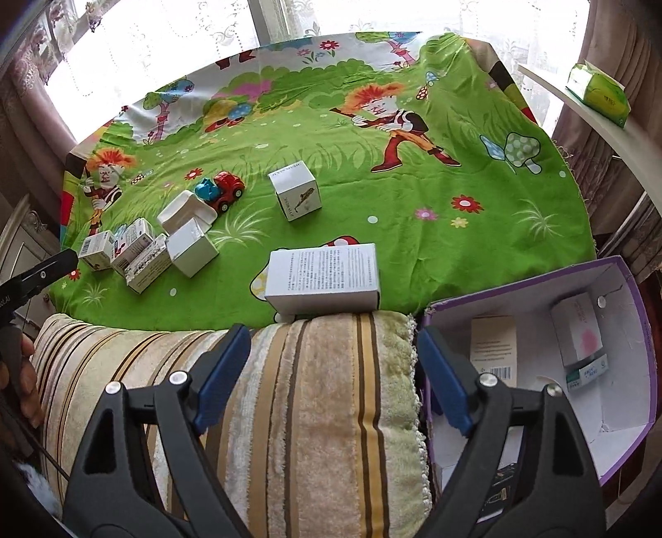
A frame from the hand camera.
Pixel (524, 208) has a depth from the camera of 21.9cm.
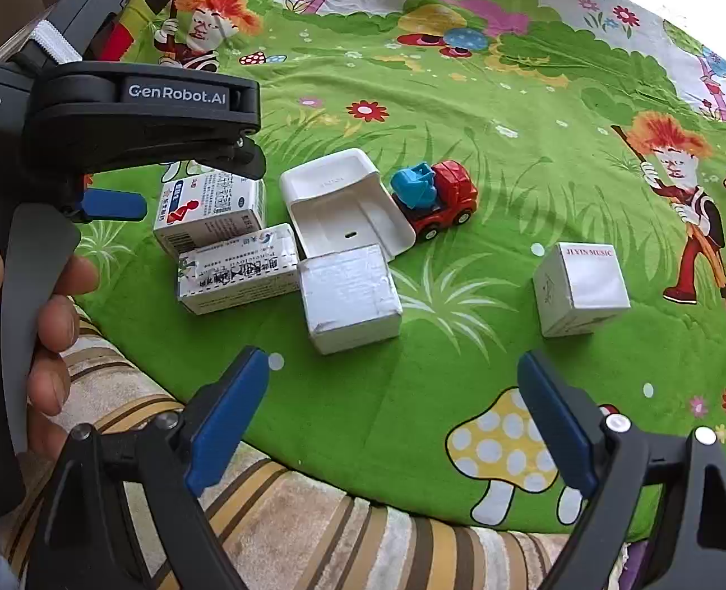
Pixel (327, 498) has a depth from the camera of 13.8cm.
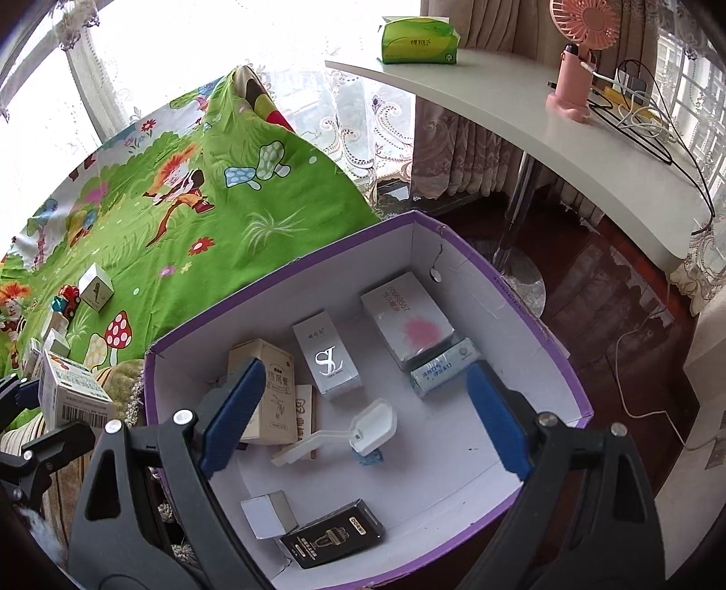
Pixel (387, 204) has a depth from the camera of 107.8cm.
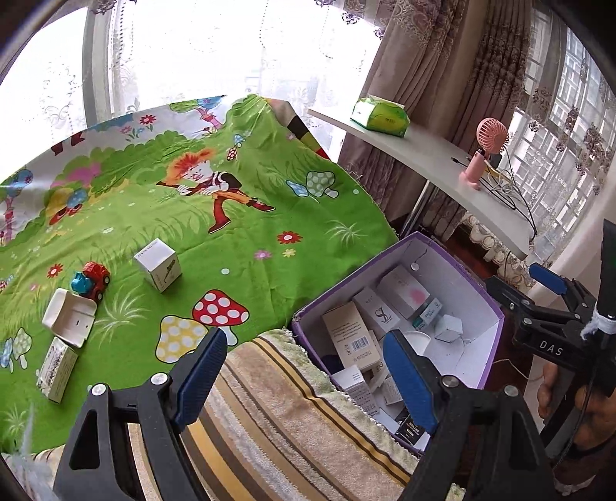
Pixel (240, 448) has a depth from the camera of 11.1cm.
